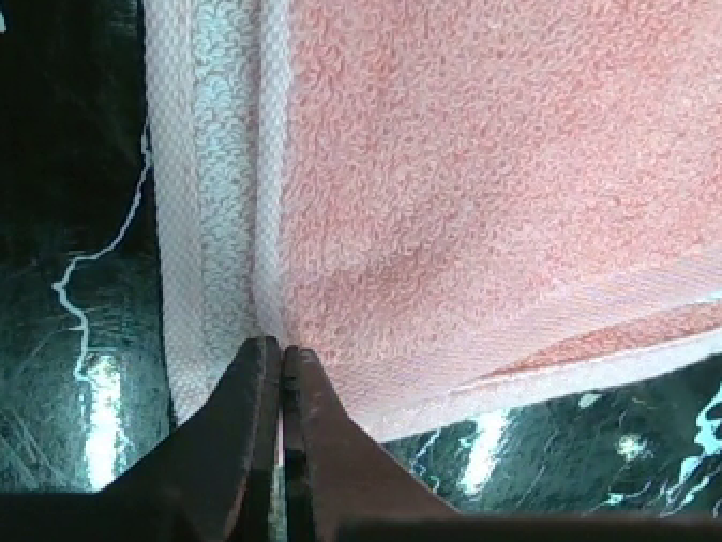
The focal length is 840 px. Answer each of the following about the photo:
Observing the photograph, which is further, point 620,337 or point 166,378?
point 620,337

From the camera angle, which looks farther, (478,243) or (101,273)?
(478,243)

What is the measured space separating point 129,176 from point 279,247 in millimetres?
29

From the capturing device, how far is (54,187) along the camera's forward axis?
123 millimetres

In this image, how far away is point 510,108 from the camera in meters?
0.146

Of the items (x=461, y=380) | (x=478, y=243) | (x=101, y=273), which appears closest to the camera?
(x=101, y=273)

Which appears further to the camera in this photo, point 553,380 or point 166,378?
point 553,380

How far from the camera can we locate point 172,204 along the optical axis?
132 mm

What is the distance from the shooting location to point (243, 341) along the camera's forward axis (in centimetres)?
15.3

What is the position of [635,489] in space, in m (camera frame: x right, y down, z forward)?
(0.084, 0.067, 0.264)

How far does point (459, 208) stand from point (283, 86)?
4.4cm

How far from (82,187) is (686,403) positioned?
187 mm

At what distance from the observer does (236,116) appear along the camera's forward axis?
126 millimetres

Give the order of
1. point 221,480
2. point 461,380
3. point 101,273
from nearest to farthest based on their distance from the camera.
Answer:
point 221,480
point 101,273
point 461,380

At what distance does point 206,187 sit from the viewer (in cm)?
13.1

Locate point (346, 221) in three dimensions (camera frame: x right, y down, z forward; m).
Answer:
(-0.003, -0.009, 0.145)

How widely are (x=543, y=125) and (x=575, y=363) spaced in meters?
0.072

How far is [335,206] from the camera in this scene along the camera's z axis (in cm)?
14.2

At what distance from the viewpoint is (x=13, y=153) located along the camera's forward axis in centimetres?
11.7

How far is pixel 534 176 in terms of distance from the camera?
0.517 feet

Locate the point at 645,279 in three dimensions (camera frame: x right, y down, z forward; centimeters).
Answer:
(6.3, 0.2, 19.2)

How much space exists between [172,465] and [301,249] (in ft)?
0.205

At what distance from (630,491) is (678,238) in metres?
0.108
